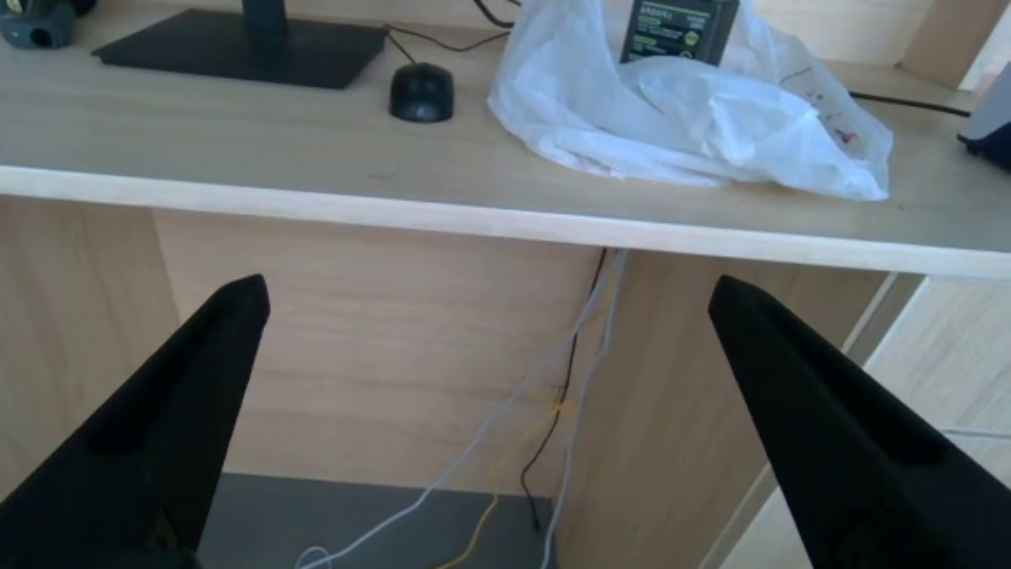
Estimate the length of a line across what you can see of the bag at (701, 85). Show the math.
Real size ≈ 26.3 cm
Endpoints: (499, 67), (852, 100)
Apparent size = √((852 − 499)² + (100 − 67)²) = 355 px
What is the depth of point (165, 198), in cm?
34.4
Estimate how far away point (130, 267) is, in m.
0.810
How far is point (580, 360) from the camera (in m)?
0.952
